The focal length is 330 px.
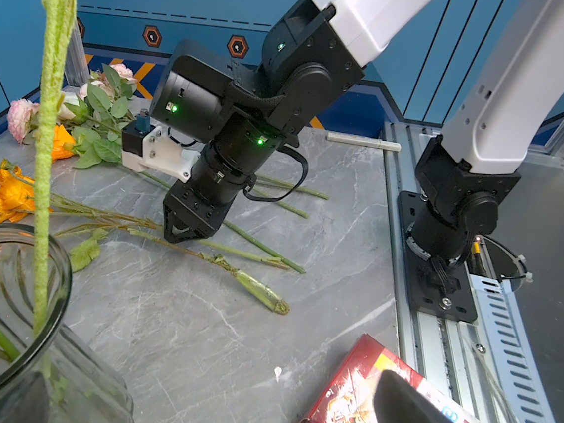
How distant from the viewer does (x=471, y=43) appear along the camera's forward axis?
635mm

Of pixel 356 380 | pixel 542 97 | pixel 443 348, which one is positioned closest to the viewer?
pixel 356 380

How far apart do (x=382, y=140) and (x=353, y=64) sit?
45.3 centimetres

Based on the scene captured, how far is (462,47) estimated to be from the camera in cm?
64.1

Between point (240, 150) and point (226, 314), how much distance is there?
0.18 metres

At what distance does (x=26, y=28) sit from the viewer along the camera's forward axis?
59.3 centimetres

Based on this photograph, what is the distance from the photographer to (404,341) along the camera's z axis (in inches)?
16.19

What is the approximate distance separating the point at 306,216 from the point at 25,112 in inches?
20.63

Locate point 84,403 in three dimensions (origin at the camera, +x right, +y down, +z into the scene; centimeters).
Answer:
(-13.4, 12.3, 20.8)

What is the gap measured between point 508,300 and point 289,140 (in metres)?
0.34

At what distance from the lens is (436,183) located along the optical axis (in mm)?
422

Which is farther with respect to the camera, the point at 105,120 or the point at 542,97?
the point at 105,120

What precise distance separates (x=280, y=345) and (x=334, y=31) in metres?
0.29

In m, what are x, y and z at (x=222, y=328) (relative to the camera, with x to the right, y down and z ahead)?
(-0.070, 0.124, 0.377)

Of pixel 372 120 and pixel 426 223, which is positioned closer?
pixel 426 223

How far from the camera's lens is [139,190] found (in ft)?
1.65

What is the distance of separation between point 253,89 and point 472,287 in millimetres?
372

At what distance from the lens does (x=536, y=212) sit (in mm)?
600

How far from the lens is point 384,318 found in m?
0.43

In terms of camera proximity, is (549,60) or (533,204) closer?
(549,60)

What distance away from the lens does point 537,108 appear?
356 millimetres

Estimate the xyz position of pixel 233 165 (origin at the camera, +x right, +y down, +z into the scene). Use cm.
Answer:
(-5.0, -4.3, 32.4)

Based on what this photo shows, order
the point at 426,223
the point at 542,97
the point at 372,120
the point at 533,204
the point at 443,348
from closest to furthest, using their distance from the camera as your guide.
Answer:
1. the point at 542,97
2. the point at 443,348
3. the point at 426,223
4. the point at 533,204
5. the point at 372,120
